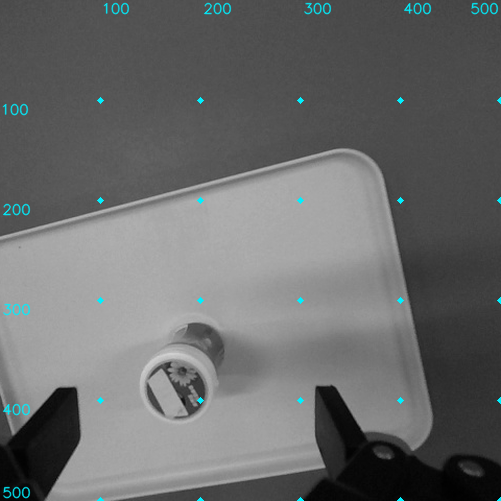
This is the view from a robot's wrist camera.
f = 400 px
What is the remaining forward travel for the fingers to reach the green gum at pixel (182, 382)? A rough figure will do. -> 12cm
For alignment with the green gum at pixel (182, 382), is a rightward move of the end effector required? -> No
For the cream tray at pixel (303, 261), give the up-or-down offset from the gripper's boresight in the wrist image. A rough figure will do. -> Up: 2cm
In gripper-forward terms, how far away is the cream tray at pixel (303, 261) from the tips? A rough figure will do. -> 20cm
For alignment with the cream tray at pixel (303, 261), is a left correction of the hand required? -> No
